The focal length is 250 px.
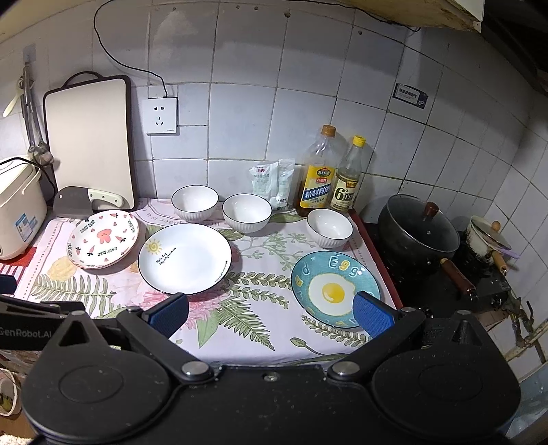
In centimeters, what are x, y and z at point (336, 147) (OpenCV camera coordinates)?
(17.1, -23.3, 61.5)

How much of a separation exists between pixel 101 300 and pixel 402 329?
52.9cm

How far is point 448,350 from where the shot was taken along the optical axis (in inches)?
2.15

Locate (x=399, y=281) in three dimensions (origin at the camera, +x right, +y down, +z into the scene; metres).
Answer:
(0.357, 0.123, 0.630)

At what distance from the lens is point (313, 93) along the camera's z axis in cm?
53.0

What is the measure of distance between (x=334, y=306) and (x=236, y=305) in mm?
195

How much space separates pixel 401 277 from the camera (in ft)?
2.079

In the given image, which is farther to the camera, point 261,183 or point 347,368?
point 261,183

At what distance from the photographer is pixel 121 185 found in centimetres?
57.0

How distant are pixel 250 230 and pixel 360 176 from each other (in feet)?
1.228

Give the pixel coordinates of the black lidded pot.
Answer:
[419,227]

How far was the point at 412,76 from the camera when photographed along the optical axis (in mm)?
494

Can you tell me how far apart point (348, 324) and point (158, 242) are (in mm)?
441

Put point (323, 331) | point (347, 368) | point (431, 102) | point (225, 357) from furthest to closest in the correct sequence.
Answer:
point (431, 102) > point (323, 331) > point (225, 357) > point (347, 368)

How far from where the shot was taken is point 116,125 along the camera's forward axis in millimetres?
483

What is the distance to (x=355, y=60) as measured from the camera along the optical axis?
0.470 m

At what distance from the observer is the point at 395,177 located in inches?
28.31

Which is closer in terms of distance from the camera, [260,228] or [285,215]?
[260,228]
